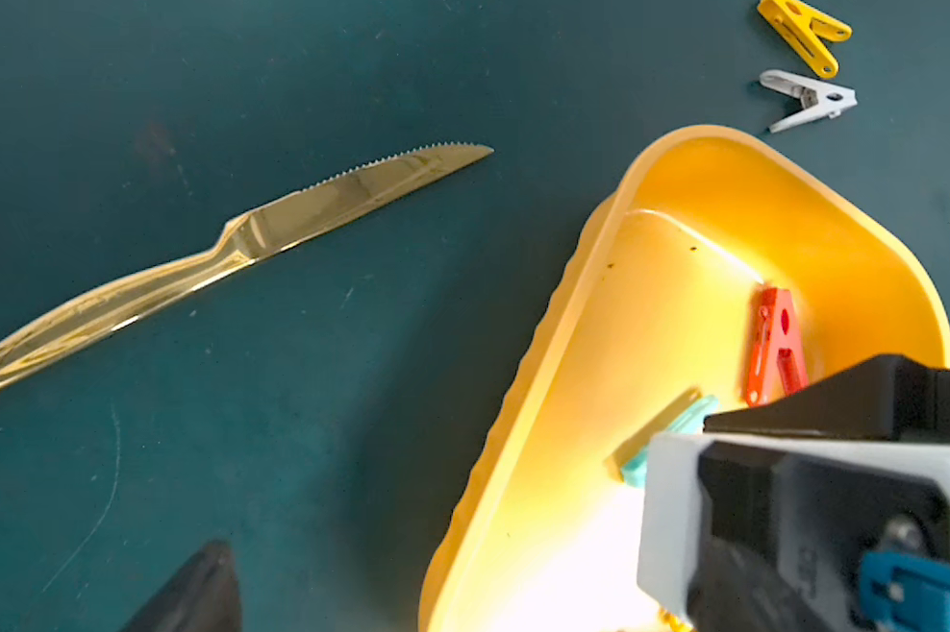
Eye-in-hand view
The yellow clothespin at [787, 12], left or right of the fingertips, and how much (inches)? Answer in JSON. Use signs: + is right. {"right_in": 6.6}
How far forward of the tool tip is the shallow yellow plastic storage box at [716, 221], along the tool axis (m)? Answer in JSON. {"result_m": 0.212}
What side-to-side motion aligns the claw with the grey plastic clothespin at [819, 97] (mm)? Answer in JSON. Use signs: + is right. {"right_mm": 184}
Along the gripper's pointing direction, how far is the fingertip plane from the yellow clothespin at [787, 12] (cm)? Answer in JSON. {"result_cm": 30.0}
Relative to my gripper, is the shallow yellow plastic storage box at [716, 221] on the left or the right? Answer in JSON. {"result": "right"}
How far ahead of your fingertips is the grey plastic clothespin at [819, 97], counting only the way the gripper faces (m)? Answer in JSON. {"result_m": 0.278}
